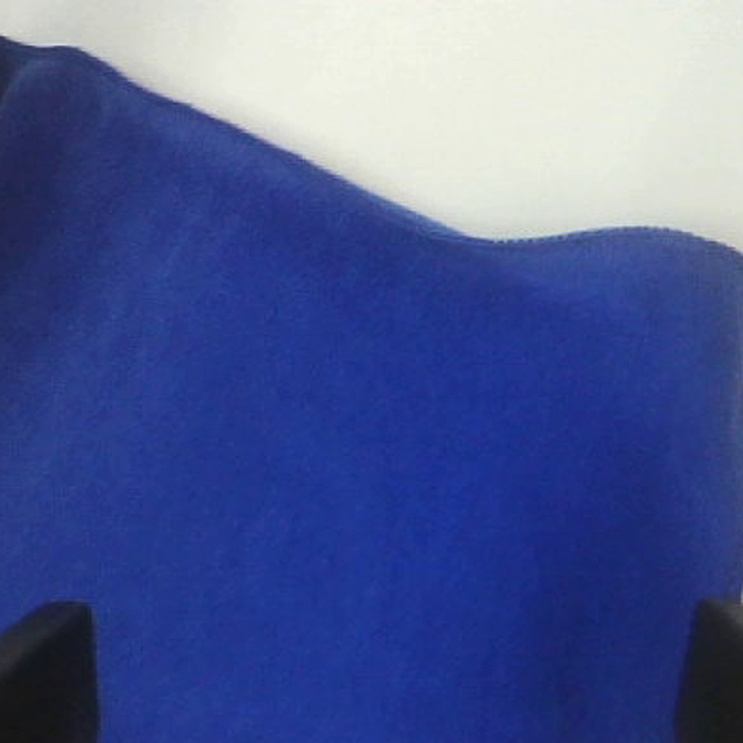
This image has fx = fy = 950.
How far sideways must you move the gripper to be aligned with the deep blue towel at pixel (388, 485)? Reply in plain English.
=> The TCP must translate sideways to align with the deep blue towel, by 0.4 centimetres to the right.
What is the remaining forward travel for the fingers to reach the deep blue towel? Reply in plain English.
=> The fingertips would come level with the deep blue towel after a forward move of 14.7 centimetres.
